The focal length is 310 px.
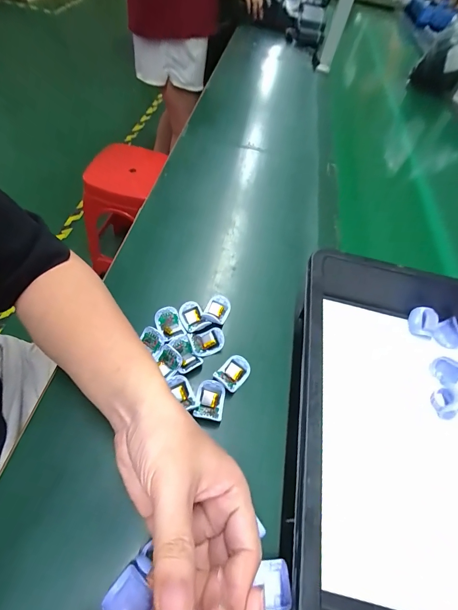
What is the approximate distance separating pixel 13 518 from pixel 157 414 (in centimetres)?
19.1

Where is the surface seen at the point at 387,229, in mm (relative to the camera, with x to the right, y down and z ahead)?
(703, -335, 1407)

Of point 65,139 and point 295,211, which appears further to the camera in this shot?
point 65,139

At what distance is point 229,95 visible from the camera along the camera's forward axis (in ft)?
3.181

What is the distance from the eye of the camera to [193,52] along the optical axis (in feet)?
3.155

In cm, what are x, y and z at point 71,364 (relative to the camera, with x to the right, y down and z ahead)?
(-15.3, 5.8, 28.7)

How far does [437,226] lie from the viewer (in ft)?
4.123

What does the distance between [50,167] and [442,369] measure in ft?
6.774

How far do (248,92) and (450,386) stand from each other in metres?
0.967

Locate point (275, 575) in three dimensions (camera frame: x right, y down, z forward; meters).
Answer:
(0.037, 0.220, 0.246)

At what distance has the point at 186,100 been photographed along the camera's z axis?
1044mm

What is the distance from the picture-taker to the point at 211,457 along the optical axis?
218mm

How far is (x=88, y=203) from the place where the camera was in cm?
100.5

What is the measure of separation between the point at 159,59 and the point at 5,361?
3.223 ft

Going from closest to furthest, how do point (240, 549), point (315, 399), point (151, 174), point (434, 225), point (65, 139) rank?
point (240, 549) < point (315, 399) < point (151, 174) < point (434, 225) < point (65, 139)

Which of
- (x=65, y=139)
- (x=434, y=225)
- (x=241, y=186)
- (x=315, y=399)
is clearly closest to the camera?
(x=315, y=399)

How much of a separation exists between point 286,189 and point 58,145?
1.619m

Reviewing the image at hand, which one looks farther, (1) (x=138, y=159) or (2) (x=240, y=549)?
(1) (x=138, y=159)

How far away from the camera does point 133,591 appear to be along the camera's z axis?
22.6 cm

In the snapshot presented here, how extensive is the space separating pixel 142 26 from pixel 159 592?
125.0 centimetres

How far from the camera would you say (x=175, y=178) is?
0.778 m

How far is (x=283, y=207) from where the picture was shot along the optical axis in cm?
65.4

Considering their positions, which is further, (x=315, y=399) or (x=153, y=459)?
(x=315, y=399)
